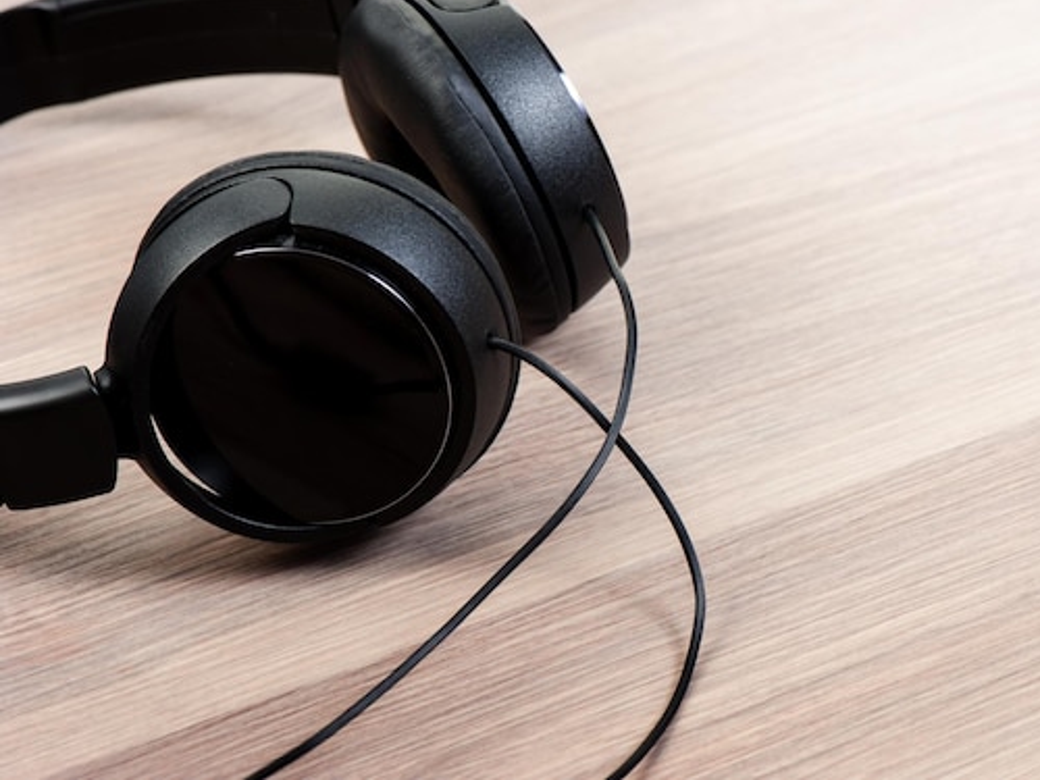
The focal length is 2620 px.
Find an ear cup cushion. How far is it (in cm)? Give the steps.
Pixel: (452, 144)
Edges: (356, 11), (564, 315)
Span in the image = √((564 - 356)² + (315 - 11)²) = 368 px
Physical span ≈ 7.2 cm
Distance = focal length · physical span / span in the image = 2620 · 7.2 / 368 = 51.3 cm
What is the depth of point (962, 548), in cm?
49.2
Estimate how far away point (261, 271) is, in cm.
46.3
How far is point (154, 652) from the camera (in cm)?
47.8
